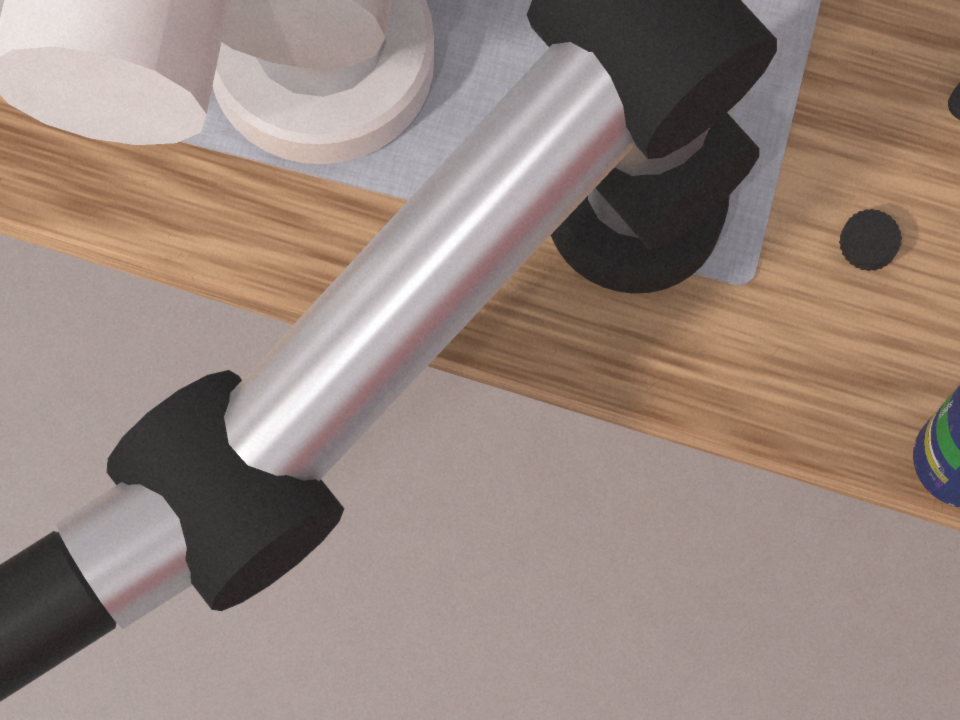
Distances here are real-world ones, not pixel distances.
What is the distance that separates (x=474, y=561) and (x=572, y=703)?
159 millimetres

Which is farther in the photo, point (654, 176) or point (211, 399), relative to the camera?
point (654, 176)

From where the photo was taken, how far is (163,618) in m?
1.809

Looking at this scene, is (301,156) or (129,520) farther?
(301,156)

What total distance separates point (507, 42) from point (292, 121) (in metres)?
0.137

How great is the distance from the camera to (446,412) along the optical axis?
1.873m

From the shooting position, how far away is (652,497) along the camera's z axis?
1.852 meters

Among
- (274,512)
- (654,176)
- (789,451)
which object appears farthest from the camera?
(789,451)

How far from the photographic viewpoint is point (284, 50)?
96.7 cm

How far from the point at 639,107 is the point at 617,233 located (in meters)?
0.221

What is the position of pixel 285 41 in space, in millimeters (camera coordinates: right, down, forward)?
(-95, -155, 958)

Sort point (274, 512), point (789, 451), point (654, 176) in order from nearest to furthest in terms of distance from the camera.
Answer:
point (274, 512) → point (654, 176) → point (789, 451)

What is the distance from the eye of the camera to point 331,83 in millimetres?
1039

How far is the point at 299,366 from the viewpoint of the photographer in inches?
33.29

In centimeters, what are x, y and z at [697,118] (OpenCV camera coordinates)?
(9.3, -10.3, 84.2)

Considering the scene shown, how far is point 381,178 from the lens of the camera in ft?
3.528

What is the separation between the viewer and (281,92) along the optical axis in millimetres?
1051

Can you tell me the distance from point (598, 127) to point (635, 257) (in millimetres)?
211

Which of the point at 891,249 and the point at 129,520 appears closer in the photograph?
the point at 129,520

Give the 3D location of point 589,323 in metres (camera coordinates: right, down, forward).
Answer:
(0.059, -0.020, 1.056)

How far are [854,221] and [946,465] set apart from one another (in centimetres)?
15.4

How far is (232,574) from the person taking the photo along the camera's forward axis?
840 millimetres

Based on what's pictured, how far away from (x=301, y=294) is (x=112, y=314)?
0.877 metres
